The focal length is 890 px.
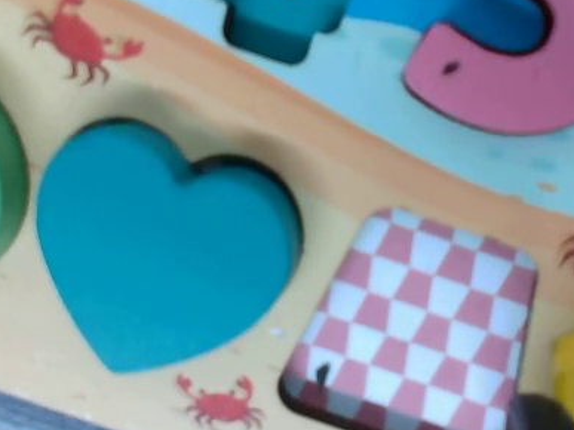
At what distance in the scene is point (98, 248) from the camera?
0.427ft

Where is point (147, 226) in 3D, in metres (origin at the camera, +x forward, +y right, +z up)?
(0.128, -0.020, -0.002)

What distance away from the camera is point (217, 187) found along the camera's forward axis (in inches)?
4.90

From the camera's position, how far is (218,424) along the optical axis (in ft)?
0.466

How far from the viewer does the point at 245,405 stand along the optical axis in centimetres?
14.0

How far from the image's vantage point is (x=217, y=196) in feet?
0.409

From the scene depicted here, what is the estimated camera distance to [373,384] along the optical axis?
135mm

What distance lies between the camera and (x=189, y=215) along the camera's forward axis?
0.126 meters

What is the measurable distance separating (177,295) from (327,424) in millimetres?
31

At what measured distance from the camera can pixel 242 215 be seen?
125 millimetres

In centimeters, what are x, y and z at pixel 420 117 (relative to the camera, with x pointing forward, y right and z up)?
(12.3, 1.8, 1.3)

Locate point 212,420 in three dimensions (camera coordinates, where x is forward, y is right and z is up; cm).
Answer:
(14.2, -1.2, -3.2)

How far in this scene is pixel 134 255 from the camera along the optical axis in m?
0.129
